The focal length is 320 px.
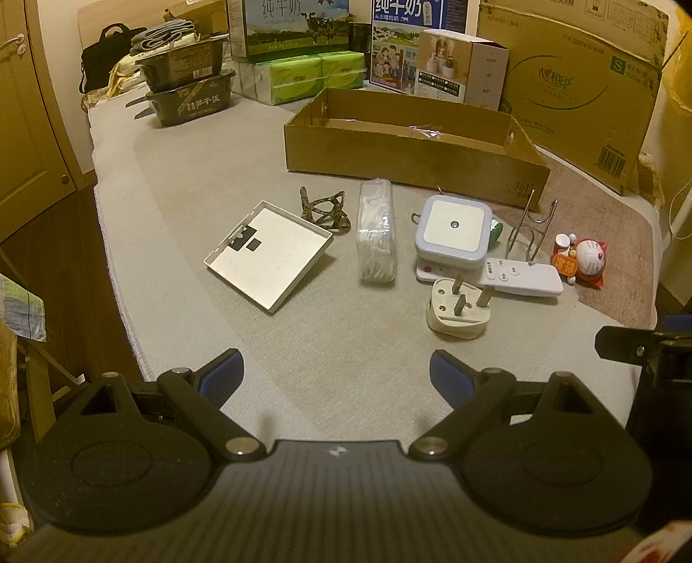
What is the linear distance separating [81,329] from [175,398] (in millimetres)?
1103

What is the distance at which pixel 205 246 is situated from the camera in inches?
12.16

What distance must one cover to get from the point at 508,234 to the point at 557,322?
0.416 ft

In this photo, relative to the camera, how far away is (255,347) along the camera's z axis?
0.767 feet

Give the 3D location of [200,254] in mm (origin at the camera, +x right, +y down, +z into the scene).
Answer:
(-138, -20, 301)

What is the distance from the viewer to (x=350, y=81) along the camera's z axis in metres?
0.683

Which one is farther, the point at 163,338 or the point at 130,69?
the point at 130,69

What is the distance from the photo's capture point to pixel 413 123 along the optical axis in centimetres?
51.8

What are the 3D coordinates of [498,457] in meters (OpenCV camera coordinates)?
(0.032, 0.037, 0.051)

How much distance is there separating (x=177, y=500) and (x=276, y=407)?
0.557 feet

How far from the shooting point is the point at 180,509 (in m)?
0.039

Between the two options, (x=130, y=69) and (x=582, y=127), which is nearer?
(x=582, y=127)

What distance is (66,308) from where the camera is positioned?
0.863 m

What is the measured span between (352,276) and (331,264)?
24 mm

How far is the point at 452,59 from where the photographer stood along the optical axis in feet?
1.523

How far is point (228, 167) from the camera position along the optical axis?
1.388 ft

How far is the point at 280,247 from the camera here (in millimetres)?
285

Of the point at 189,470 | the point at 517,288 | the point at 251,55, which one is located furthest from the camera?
the point at 251,55

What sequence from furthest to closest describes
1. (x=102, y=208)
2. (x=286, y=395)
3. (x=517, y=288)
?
(x=102, y=208)
(x=517, y=288)
(x=286, y=395)

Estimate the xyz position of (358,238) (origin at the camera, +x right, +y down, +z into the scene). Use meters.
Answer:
(0.016, -0.028, 0.246)

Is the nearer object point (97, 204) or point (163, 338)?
point (163, 338)

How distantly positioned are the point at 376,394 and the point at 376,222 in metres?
0.130

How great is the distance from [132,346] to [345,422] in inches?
7.30
